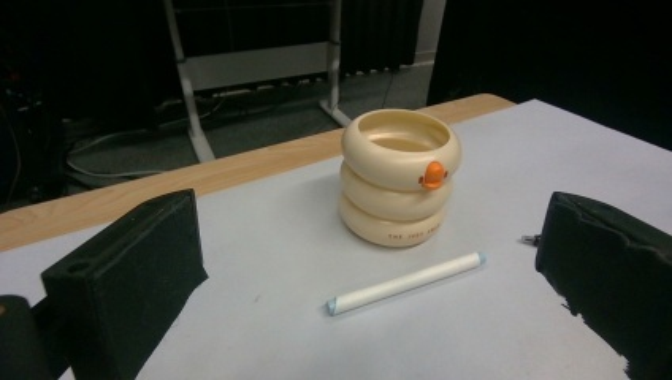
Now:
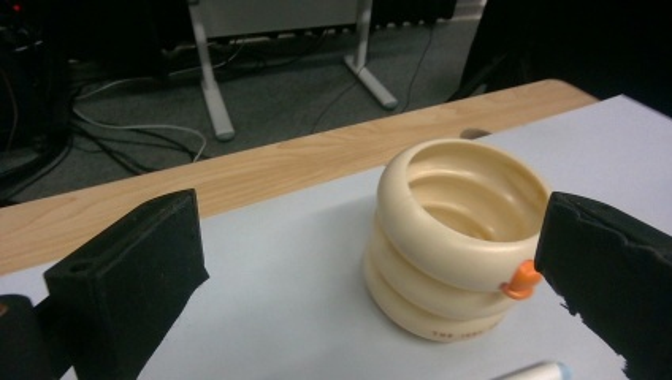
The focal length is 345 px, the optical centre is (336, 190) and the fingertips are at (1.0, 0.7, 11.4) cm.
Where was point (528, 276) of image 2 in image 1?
[435, 170]
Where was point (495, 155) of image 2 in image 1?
[419, 118]
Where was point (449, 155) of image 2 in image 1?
[390, 123]
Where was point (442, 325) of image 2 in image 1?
[395, 228]
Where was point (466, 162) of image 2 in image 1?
[401, 126]
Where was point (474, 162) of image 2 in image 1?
[407, 125]
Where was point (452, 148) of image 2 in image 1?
[390, 116]
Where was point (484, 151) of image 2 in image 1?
[412, 116]
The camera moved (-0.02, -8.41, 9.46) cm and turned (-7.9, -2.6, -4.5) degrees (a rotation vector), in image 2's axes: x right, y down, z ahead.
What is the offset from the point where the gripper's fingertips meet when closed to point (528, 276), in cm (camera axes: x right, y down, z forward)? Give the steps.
Match in image 1: (435, 170)
Lens distortion: small
Without the rotation = (435, 170) rotated by (7.9, 2.6, 4.5) degrees = (457, 130)
Disparity in y = 130 - 276 = -146 px
Pixels from centre = 130 - 190 = -60 px
Depth = (focal length * move down - pixels from centre * move ahead) / disparity = (345 * (-8.41) - (-60) * 9.46) / (-146) = (-2901.45 - (-567.6)) / (-146) = -2333.85 / (-146) = 16.0 cm
Right of the camera = (x - centre x) * depth / focal length = (528 - 336) * 16.0 / 345 = 8.9 cm
Down from the camera = (y - centre y) * depth / focal length = (276 - 190) * 16.0 / 345 = 4.0 cm
From the fingertips = (right, down, depth) - fingertips = (8.9, 4.0, 16.0) - (1.0, 0.7, 11.4) = (7.9, 3.3, 4.6) cm
Between the fingers? no
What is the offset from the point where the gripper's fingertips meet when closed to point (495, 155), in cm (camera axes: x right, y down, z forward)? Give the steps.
Match in image 1: (419, 118)
Lens distortion: small
Without the rotation = (419, 118) rotated by (7.9, 2.6, 4.5) degrees = (447, 73)
Disparity in y = 73 - 155 = -82 px
Pixels from centre = 73 - 190 = -117 px
Depth = (focal length * move down - pixels from centre * move ahead) / disparity = (345 * (-8.41) - (-117) * 9.46) / (-82) = (-2901.45 - (-1106.82)) / (-82) = -1794.63 / (-82) = 21.9 cm
Right of the camera = (x - centre x) * depth / focal length = (495 - 336) * 21.9 / 345 = 10.1 cm
Down from the camera = (y - centre y) * depth / focal length = (155 - 190) * 21.9 / 345 = -2.2 cm
From the fingertips = (right, down, depth) - fingertips = (10.1, -2.2, 21.9) - (1.0, 0.7, 11.4) = (9.1, -2.9, 10.5) cm
Between the fingers? no
